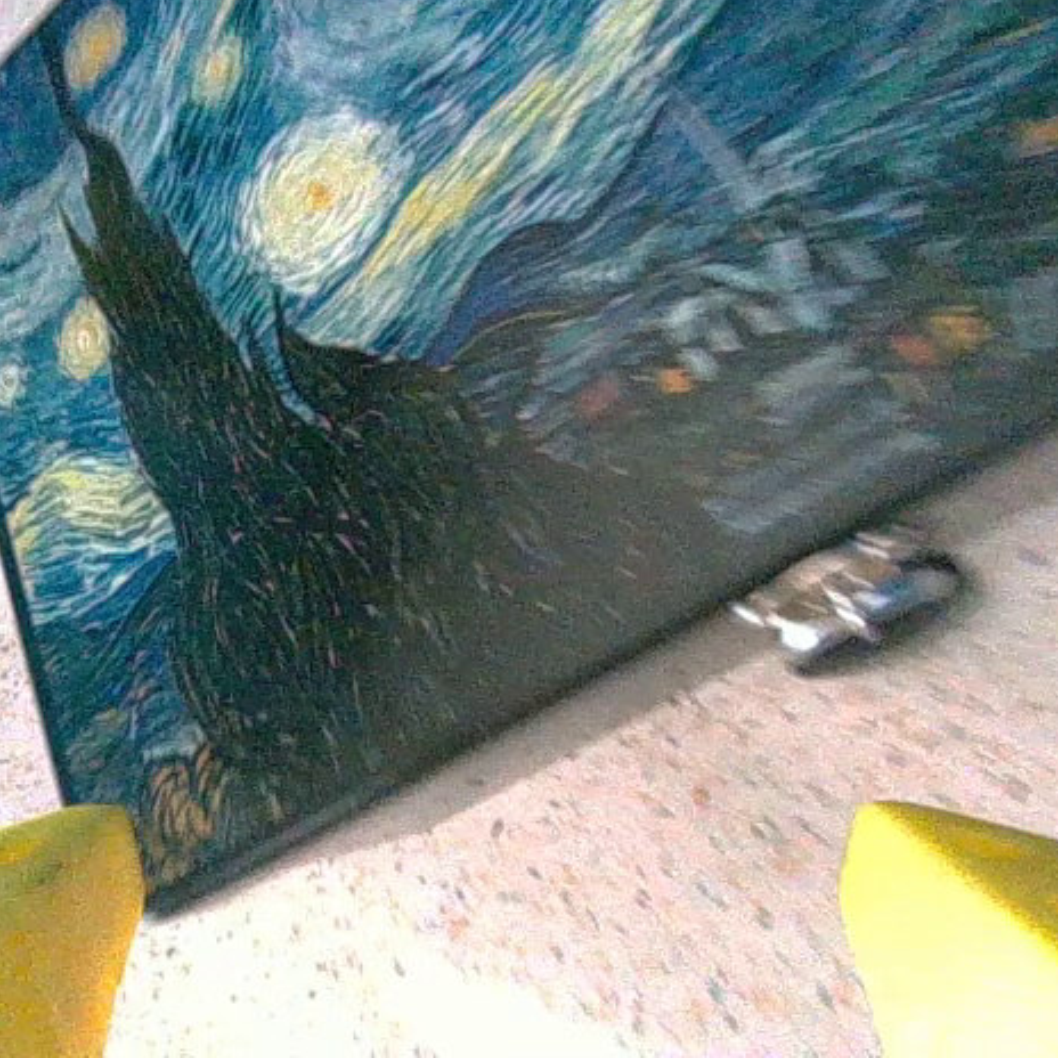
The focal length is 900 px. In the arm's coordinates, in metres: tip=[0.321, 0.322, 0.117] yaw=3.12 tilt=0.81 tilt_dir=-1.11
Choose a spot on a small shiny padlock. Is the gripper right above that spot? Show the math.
Small shiny padlock: pixel (851, 591)
Going straight down, the gripper lands at: (706, 792)
Offset right in the image ≈ 0.036 m
Offset up in the image ≈ 0.030 m
Image right, in the arm's axes = (cos(yaw), sin(yaw)) = (cos(3.12), sin(3.12)) = (-1.000, 0.022)
Image up, in the arm's axes = (-sin(yaw), cos(yaw)) = (-0.022, -1.000)
Move = offset right × image right + offset up × image up = 0.036 × (-1.000, 0.022) + 0.030 × (-0.022, -1.000) = (-0.037, -0.029) m
Target = tip + move = (0.321, 0.322) + (-0.037, -0.029) = (0.284, 0.293) m
Length of the move = √((-0.037)² + (-0.029)²) = 0.047 m
Lined up (within 0.02 m)? 0.047 ≥ 0.02, so no
